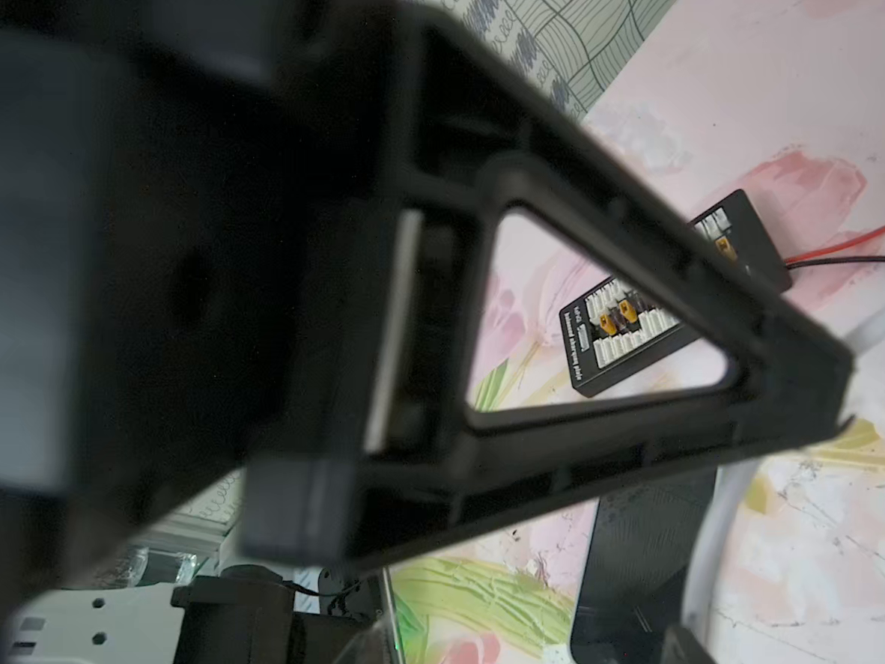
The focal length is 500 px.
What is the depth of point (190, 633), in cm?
31.5
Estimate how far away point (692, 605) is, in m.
0.245
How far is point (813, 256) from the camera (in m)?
0.278
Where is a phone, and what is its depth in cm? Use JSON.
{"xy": [645, 614], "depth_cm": 26.1}
